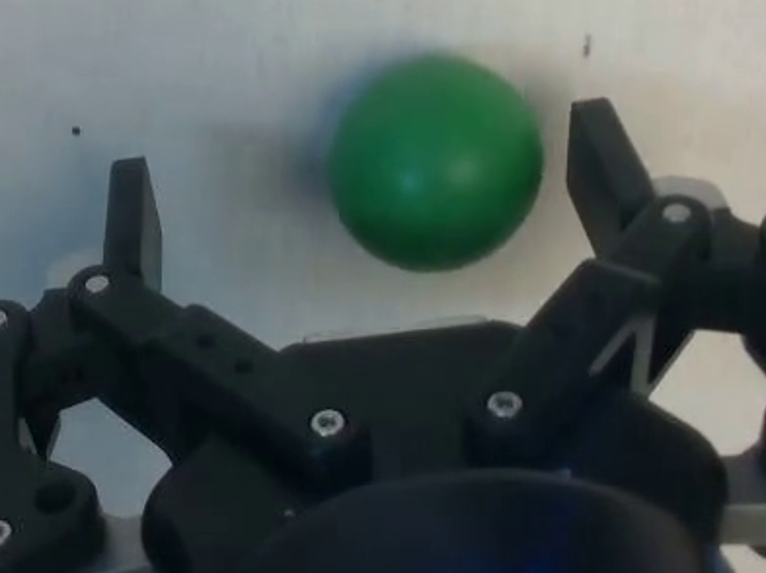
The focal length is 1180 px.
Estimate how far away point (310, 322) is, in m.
0.306
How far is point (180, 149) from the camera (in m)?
0.275
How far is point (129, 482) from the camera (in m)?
0.350
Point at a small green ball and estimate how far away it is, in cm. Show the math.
Location: (433, 160)
Endpoints: (325, 181), (542, 142)
Apparent span = sqrt((542 - 325)**2 + (181 - 142)**2) = 220 px
Real span ~ 4.4 cm
Distance from the camera = focal length * real span / apparent span = 1180 * 4.4 / 220 = 23.6 cm
